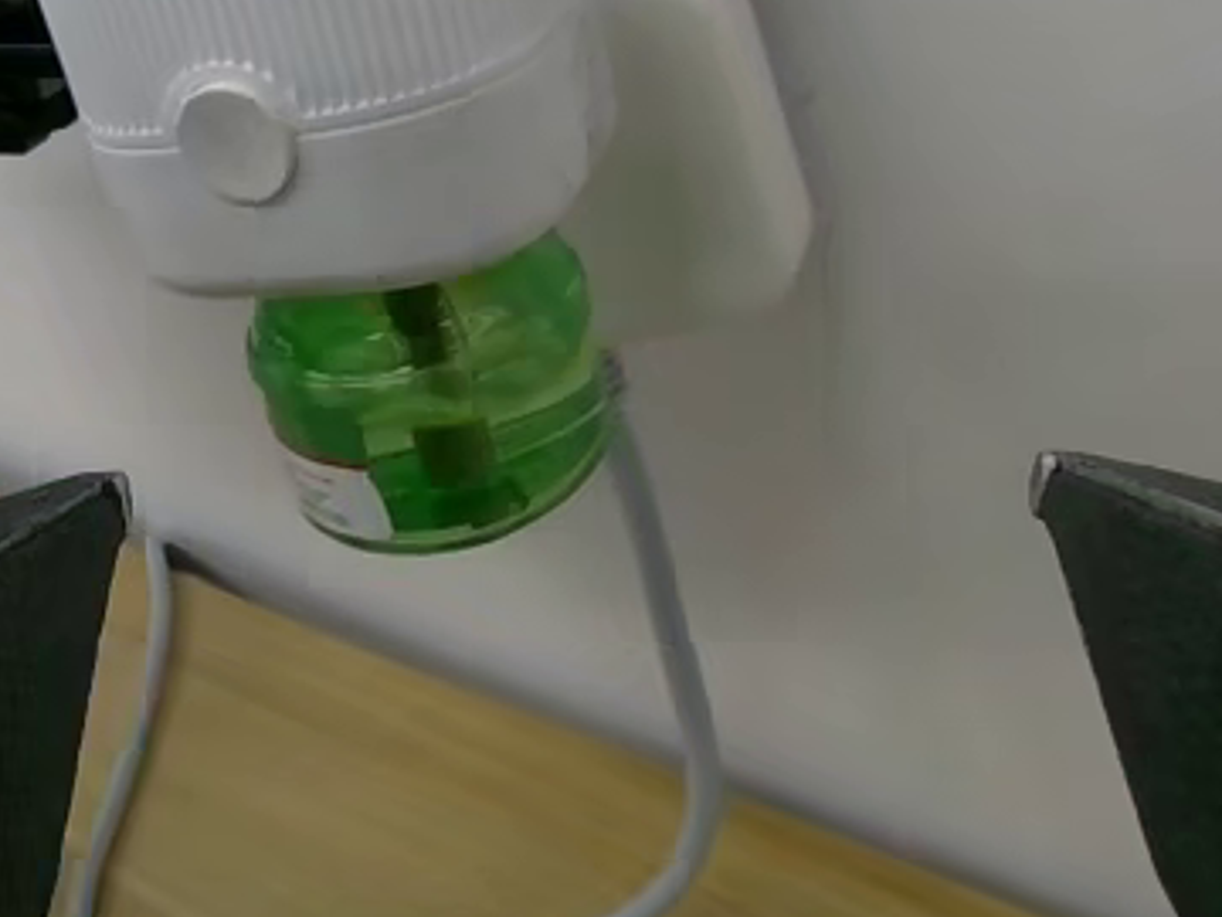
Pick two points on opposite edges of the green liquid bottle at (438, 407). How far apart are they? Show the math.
Real size ≈ 4.0 cm
Endpoints: (283, 444), (601, 370)
Size in pixels = √((601 − 283)² + (444 − 370)²) = 326 px
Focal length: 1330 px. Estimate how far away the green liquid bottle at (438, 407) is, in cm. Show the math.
Distance from the camera = focal length × real size ÷ size in pixels = 1330 × 4.0 ÷ 326 = 16.3 cm
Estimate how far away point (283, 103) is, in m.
0.12
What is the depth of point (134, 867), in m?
0.35
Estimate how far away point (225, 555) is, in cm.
45.8
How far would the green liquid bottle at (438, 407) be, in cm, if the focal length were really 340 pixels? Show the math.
Distance from the camera = focal length × real size ÷ size in pixels = 340 × 4.0 ÷ 326 = 4.2 cm
